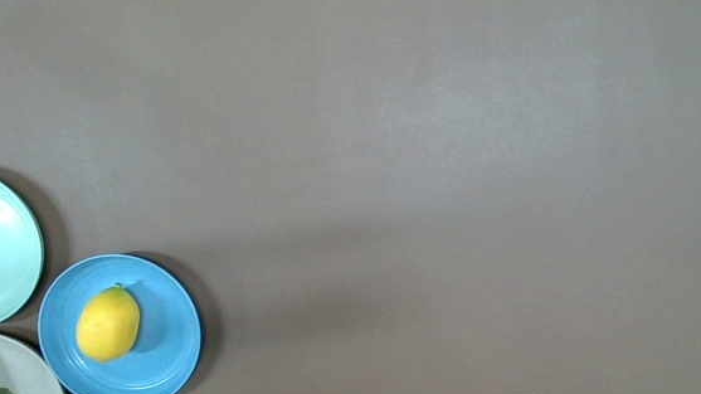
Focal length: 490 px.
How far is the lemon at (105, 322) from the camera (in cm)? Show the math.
Real size: about 7.2 cm
Opposite edges: (86, 303), (131, 348)
Size in the image = sqrt((131 - 86)^2 + (348 - 303)^2) = 64 px
Depth = focal length * real size / size in the image = 490 * 7.2 / 64 = 55.1 cm
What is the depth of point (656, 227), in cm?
60.0
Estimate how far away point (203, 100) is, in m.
0.582
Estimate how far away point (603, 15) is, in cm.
57.0
